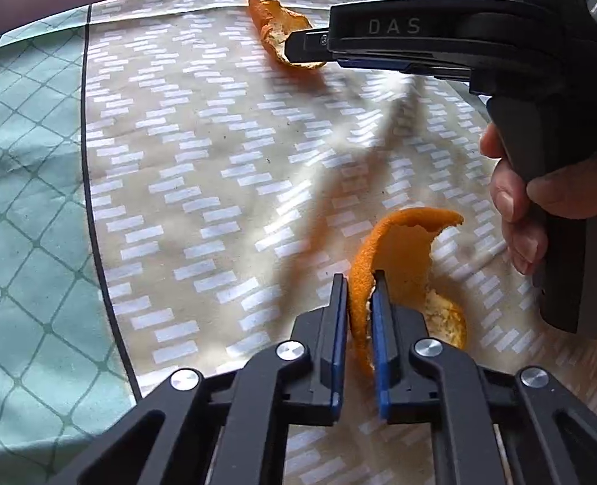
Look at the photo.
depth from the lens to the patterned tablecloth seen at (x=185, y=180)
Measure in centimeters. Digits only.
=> 15
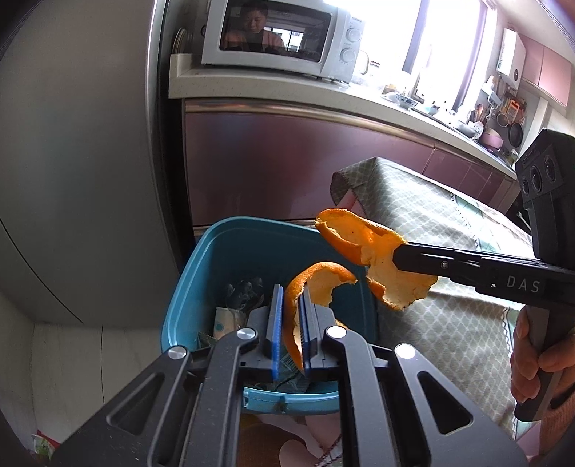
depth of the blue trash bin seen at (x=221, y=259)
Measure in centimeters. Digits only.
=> 27
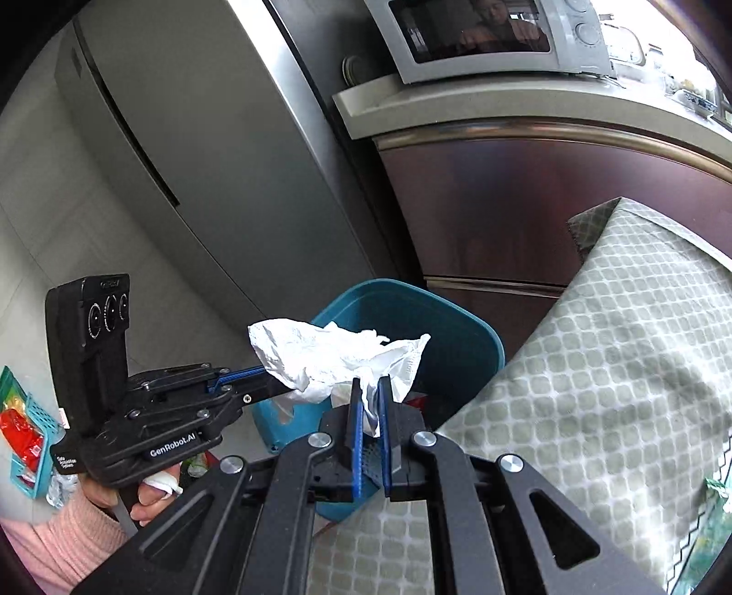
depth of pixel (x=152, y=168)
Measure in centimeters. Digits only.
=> 51
